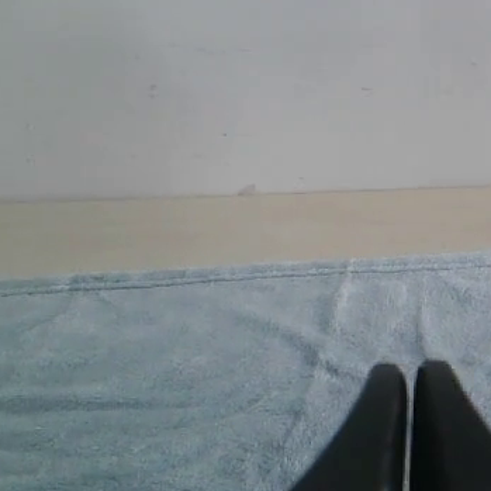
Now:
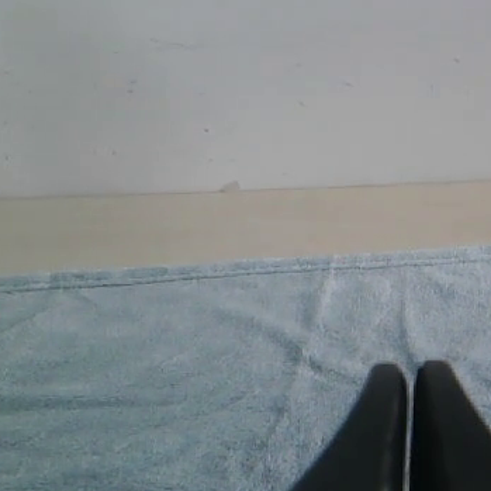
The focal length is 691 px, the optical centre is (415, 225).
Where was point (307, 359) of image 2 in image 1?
[324, 362]
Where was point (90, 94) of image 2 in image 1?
[111, 99]
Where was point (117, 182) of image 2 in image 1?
[136, 185]
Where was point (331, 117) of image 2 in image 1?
[348, 121]
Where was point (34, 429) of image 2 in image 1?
[54, 430]
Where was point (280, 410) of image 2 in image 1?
[297, 413]
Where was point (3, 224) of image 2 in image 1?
[24, 227]
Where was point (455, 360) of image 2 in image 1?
[470, 365]
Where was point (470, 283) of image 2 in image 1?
[486, 288]
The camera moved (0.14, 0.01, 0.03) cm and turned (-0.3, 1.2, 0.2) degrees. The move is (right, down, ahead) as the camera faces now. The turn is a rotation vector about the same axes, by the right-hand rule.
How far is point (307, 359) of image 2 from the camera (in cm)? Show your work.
In image 1: (324, 362)
Lens distortion: small
With the camera's turn undone = (324, 362) rotated by (0.3, -1.2, -0.2) degrees = (310, 359)
Shift in x = 310 - 307 = 3 px, too small to triangulate
Depth by eye ≈ 45.4 cm
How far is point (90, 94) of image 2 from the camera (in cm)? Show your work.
In image 1: (111, 99)
Lens distortion: small
With the camera's turn undone = (111, 99) rotated by (0.3, -1.2, -0.2) degrees = (93, 95)
Shift in x = 93 - 90 = 3 px, too small to triangulate
Depth by eye ≈ 66.6 cm
